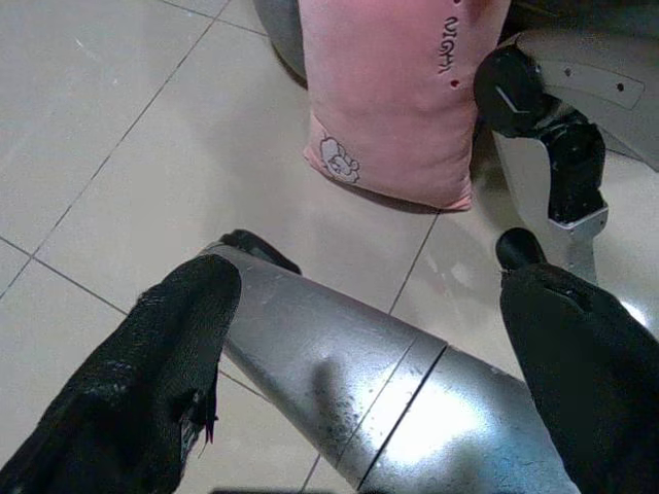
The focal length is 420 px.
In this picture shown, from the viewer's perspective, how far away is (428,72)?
0.462 metres

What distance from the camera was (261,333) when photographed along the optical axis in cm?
20.7

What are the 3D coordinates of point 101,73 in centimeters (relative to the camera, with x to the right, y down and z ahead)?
(-48.2, -34.8, 85.4)

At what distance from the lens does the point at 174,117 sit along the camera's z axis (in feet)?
2.642

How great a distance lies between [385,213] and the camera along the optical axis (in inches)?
27.22

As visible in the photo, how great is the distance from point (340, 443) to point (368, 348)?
39 mm

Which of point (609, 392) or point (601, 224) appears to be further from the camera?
point (601, 224)

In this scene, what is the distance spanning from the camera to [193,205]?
739 millimetres

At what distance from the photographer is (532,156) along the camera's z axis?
448mm

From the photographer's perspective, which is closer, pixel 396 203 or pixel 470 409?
pixel 470 409

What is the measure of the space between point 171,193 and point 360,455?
0.689 meters

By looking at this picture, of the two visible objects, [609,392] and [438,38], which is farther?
[438,38]

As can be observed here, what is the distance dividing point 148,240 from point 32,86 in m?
0.456

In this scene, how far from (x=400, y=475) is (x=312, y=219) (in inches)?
22.21

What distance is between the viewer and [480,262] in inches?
25.92

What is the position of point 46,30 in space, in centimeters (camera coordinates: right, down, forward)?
(-62.4, -45.9, 90.1)

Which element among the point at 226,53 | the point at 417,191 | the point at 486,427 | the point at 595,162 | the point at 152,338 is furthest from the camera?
the point at 226,53

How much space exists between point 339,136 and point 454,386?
1.643 feet

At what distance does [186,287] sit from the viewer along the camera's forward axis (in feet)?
0.258

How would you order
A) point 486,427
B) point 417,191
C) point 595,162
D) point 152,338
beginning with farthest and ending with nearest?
point 417,191, point 595,162, point 486,427, point 152,338

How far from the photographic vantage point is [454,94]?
1.539 ft

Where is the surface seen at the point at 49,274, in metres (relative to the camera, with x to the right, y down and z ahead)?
(-0.496, 0.052, 0.720)

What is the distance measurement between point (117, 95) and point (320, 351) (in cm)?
85.1
